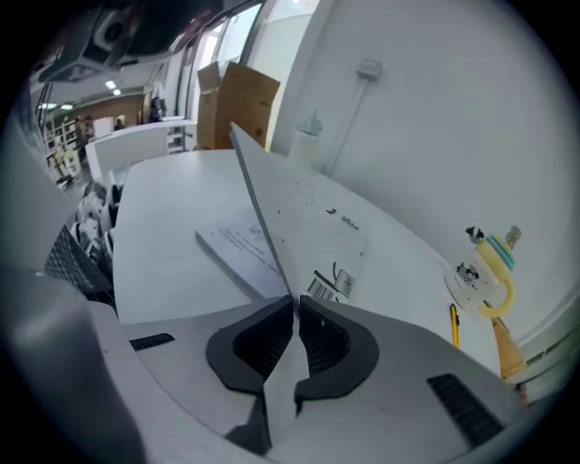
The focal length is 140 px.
distance camera to the spot at pixel (343,159) (mm): 533
distance between the spot at pixel (405,186) and the spot at pixel (276,125) (mm): 670
3D distance between the spot at pixel (230,254) and the spot at pixel (397,162) (mm): 612
estimated 3D distance, the spot at pixel (385,125) to the spot at pixel (213,150) (mm): 666
camera-to-spot at pixel (276,125) distance (mm): 609
